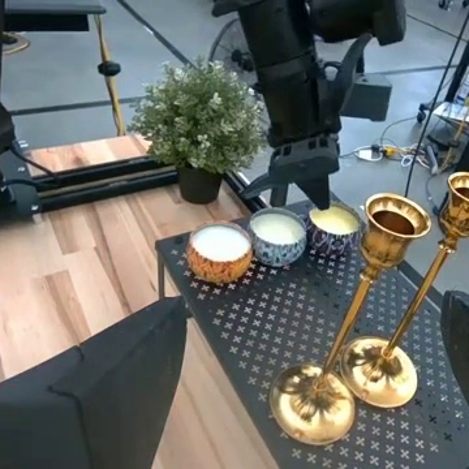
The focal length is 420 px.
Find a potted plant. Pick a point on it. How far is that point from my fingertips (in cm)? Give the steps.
Where the fingertips would meet: at (318, 309), depth ≈ 10.9 cm
Potted plant: at (198, 110), depth ≈ 57.9 cm
Ahead = object depth − fingertip depth = 57.9 − 10.9 = 47.0 cm
Right of the fingertips ≈ -11.9 cm
Down from the fingertips ≈ -19.3 cm
Distance = √(ahead² + right² + down²) = √(47.0² + (-11.9)² + (-19.3)²) = 52.2 cm
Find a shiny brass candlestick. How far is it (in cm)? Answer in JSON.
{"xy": [378, 370], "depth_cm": 34.9}
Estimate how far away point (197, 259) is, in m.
0.390
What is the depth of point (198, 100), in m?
0.580
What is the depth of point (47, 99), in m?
2.581
